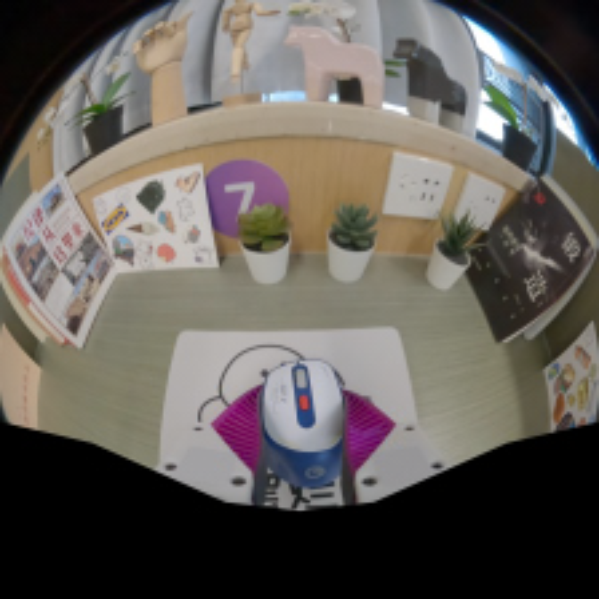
1. What's the distance from my viewpoint to pixel 300,116? Answer in a sentence.
The z-distance from the camera to pixel 300,116 is 0.212m.
2. I'd like the distance from the camera to pixel 215,185. Answer in a sentence.
The distance between the lens and pixel 215,185 is 0.284m.
3. Depth check: is pixel 375,132 in front of pixel 327,488 from the camera's point of view? (yes/no)
no
4. Could you work out the distance between pixel 300,116 and pixel 375,132? Answer in a sentence.
From pixel 300,116 to pixel 375,132 it is 0.094m.
5. How far are pixel 327,488 and pixel 223,458 from each other? Answer in a sentence.
Pixel 223,458 lies at a distance from pixel 327,488 of about 0.176m.
